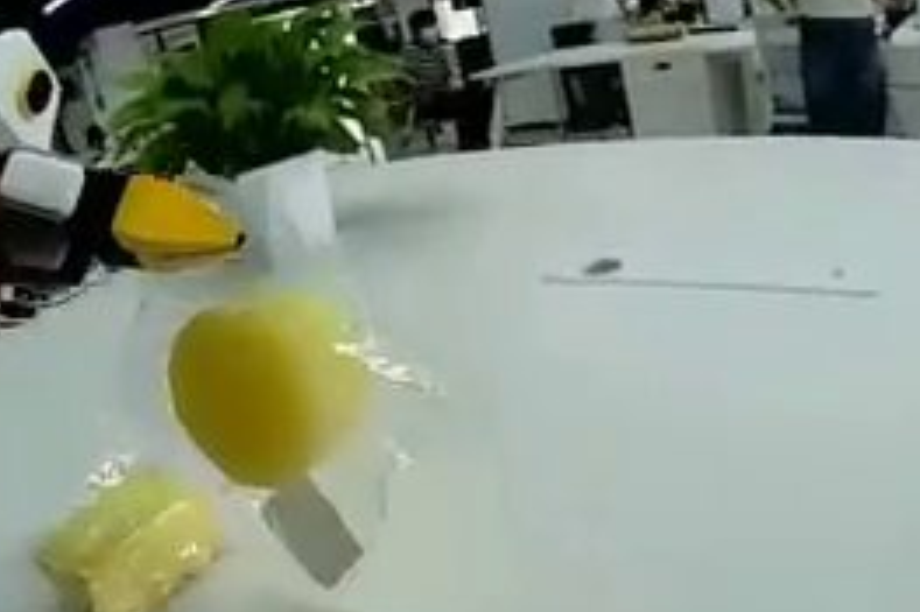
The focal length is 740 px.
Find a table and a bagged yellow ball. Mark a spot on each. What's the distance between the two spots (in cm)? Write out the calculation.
Table: at (795, 533), depth ~ 31.5 cm
Bagged yellow ball: at (264, 386), depth ~ 26.2 cm
Offset across the image ~ 23.8 cm
Depth offset = 31.5 - 26.2 = 5.3 cm
Total distance = sqrt(offset across the image**2 + depth offset**2) = sqrt(23.8**2 + 5.3**2) = 24.4 cm
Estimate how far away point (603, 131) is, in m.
4.205
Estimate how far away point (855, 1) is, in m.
2.079
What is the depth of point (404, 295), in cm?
69.6
